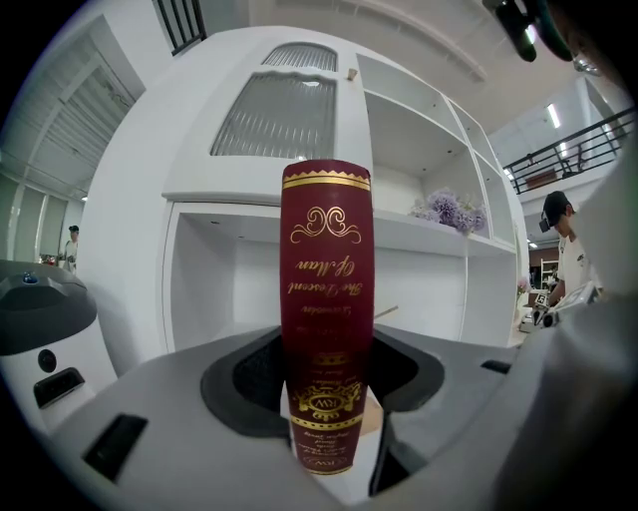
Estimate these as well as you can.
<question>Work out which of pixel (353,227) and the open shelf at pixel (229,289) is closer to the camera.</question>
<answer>pixel (353,227)</answer>
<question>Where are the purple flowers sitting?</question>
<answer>On a white shelf</answer>
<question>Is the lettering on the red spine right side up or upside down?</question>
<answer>The lettering is upside down.</answer>
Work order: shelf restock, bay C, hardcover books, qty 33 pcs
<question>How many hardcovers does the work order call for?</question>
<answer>It calls for 33 pcs.</answer>
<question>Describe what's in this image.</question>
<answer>A fisheye wrist-camera view shows a gripper at a dark red item with gold lettering, in front of a white shelving cabinet in a bright indoor space with people in the background.</answer>
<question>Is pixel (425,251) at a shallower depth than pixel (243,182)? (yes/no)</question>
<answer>no</answer>
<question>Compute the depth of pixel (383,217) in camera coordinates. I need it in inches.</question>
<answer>8.2 in</answer>
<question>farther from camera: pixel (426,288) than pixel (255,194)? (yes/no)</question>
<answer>yes</answer>
